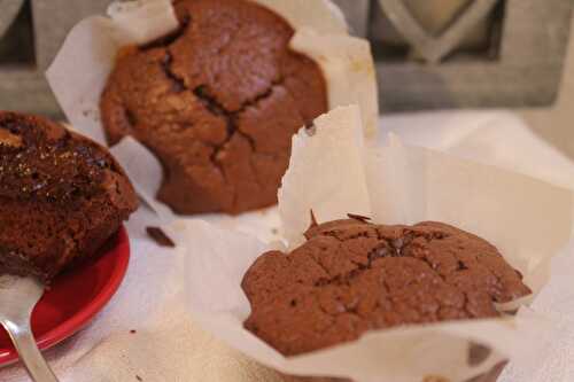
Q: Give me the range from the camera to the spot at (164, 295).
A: 40.7 cm.
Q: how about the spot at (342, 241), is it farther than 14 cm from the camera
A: Yes.
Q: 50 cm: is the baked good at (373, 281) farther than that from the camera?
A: No.
